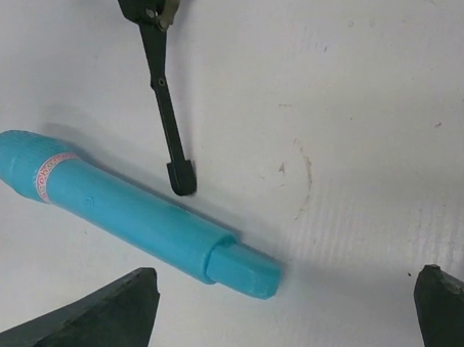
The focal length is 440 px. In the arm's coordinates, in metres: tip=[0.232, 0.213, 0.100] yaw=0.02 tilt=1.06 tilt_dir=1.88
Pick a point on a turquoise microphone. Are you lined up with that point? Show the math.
Turquoise microphone: at (38, 165)
Where the gripper would land if lowered vertically: (364, 274)
Error right in the image ≈ -0.208 m
Error up in the image ≈ 0.072 m
Image right, in the arm's axes = (cos(yaw), sin(yaw)) = (cos(0.02), sin(0.02)) = (1.000, 0.020)
Image up, in the arm's axes = (-sin(yaw), cos(yaw)) = (-0.020, 1.000)
Move = error right × image right + error up × image up = -0.208 × (1.000, 0.020) + 0.072 × (-0.020, 1.000) = (-0.209, 0.068) m
Target = tip + move = (0.232, 0.213) + (-0.209, 0.068) = (0.023, 0.281) m
Distance to move = √((-0.209)² + 0.068²) = 0.220 m
Lined up (within 0.02 m)? 0.220 ≥ 0.02, so no
